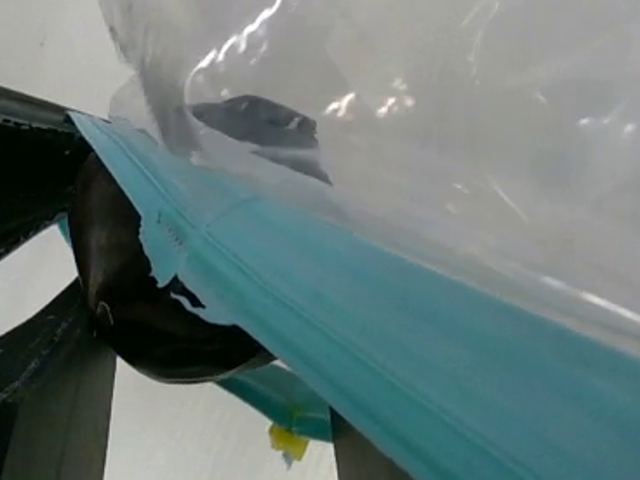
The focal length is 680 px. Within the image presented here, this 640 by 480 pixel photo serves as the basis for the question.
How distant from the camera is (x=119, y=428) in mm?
327

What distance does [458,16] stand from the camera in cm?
30.9

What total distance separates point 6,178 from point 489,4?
0.772 ft

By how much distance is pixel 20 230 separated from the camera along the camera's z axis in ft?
0.523

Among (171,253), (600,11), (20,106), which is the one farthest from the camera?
(600,11)

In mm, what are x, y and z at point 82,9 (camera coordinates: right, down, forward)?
(-136, -132, 369)

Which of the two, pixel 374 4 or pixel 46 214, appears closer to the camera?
pixel 46 214

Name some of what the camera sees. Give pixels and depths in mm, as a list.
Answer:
- zip-top bag (505, 58): 302 mm

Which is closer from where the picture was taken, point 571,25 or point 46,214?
point 46,214

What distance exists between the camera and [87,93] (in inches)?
14.14

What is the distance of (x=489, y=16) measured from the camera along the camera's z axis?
0.307 metres

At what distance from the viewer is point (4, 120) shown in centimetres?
14.5

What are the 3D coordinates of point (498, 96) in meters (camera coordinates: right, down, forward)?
(0.076, -0.062, 0.301)

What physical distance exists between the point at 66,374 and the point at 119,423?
0.241 metres

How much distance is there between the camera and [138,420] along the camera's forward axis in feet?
1.069

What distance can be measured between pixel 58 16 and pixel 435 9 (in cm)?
21.4

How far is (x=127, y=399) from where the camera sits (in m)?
0.329

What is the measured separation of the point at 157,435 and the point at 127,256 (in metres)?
0.227
